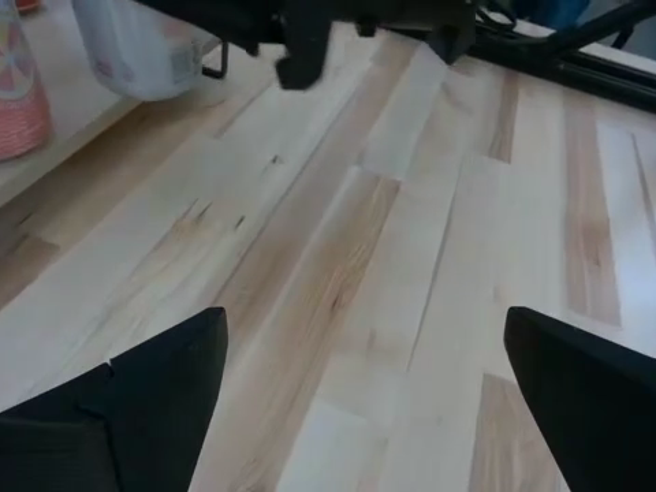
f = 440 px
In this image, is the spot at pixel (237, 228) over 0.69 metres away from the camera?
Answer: No.
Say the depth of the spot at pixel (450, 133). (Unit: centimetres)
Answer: 43.3
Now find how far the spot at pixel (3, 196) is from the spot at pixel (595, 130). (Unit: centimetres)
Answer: 54.3
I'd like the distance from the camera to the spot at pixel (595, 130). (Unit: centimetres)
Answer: 48.6
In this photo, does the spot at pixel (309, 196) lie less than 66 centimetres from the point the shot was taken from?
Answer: Yes.
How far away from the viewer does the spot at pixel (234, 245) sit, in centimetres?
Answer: 29.5
